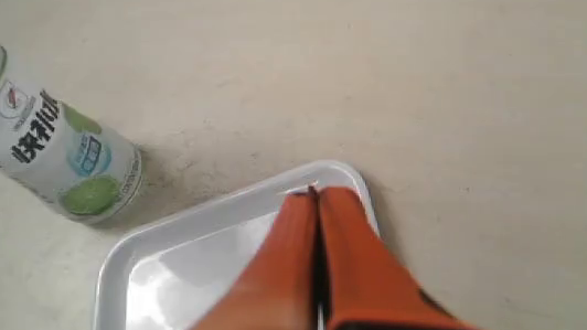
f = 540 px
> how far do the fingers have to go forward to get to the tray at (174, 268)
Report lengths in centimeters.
Close to 19.5 centimeters.
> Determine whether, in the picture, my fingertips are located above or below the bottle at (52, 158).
The fingertips appear below the bottle at (52, 158) in the picture.
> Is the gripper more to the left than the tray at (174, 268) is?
no
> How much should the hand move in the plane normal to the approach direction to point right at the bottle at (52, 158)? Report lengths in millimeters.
It's 164 millimeters left and 88 millimeters down in the gripper's frame.
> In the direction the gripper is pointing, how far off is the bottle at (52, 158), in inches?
Approximately 8.1 inches.
